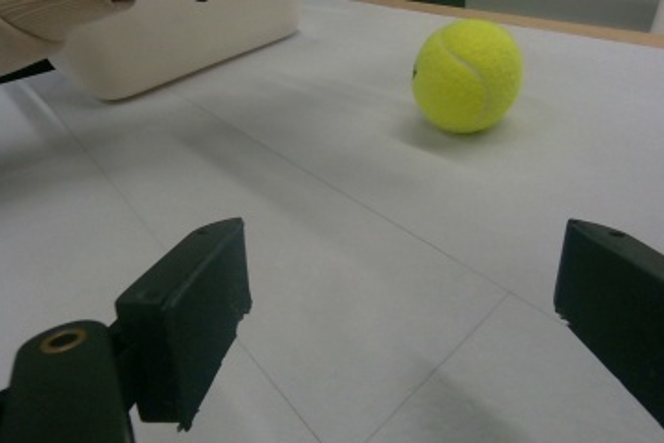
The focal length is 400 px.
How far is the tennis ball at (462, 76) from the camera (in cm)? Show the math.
Physical size ≈ 6.1 cm
Endpoints: (414, 76), (521, 76)
Size in pixels = 521 - 414 = 107 px
Depth = focal length × physical size / size in pixels = 400 × 6.1 / 107 = 22.8 cm
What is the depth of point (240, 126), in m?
0.304
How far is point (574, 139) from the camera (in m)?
0.245
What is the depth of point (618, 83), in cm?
29.4
